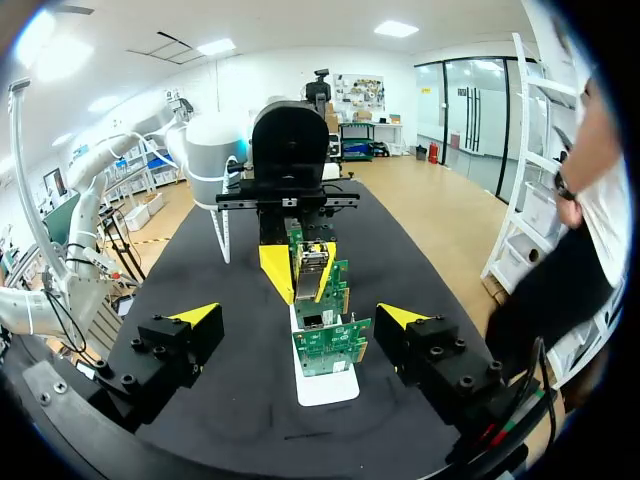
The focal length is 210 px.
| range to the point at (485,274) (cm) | 114 |
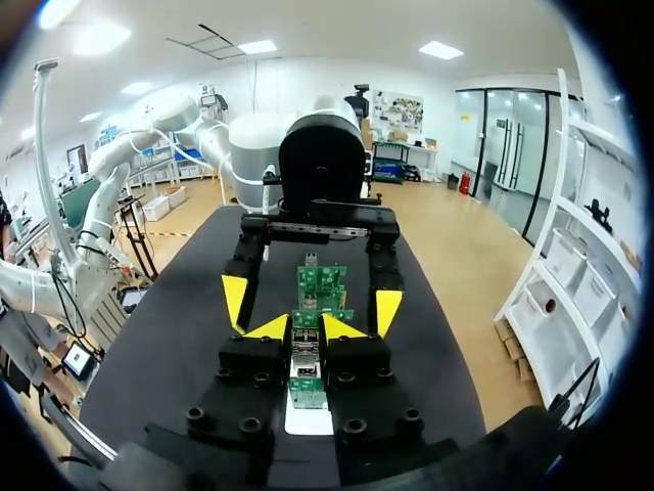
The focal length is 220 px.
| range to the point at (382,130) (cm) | 388 |
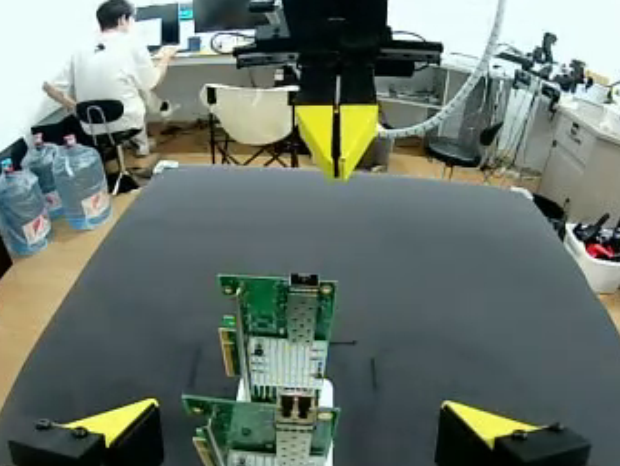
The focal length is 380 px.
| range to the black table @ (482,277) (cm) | 44 |
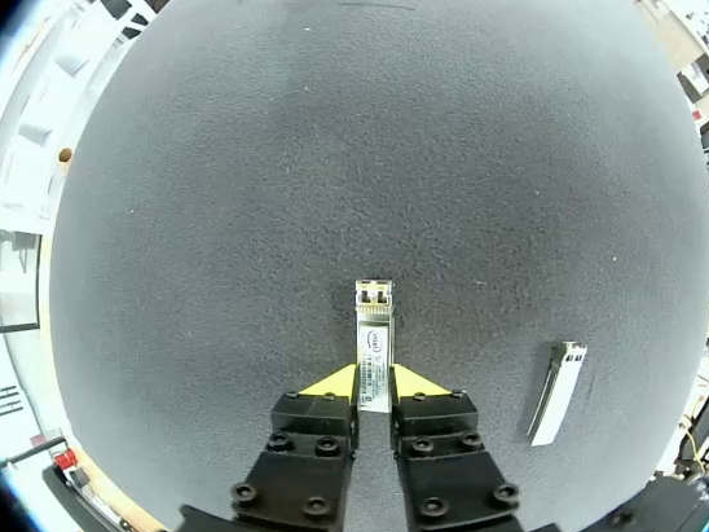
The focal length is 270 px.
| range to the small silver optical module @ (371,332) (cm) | 11 |
